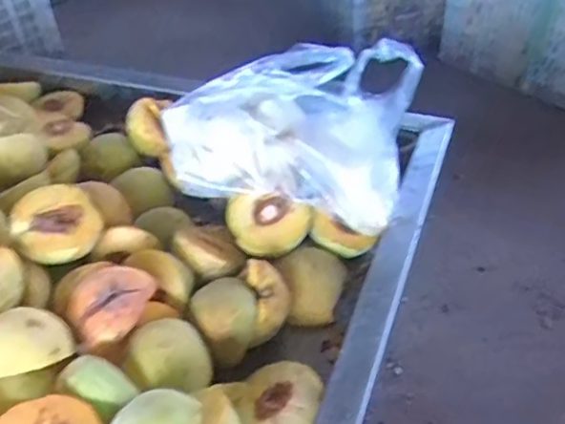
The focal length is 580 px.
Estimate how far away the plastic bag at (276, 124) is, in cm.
51.0
